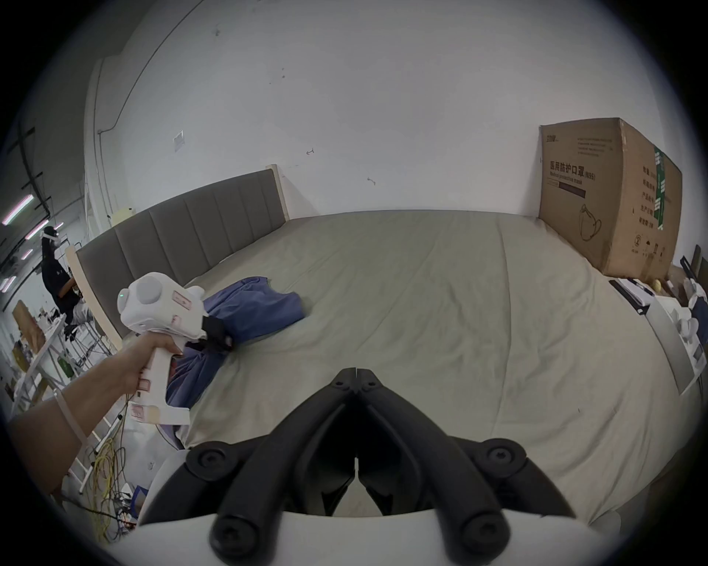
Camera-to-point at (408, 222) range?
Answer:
827 millimeters
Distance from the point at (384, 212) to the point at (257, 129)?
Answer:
1007 millimeters
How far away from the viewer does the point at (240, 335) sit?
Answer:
360 millimeters
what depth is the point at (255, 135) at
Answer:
1051 millimeters
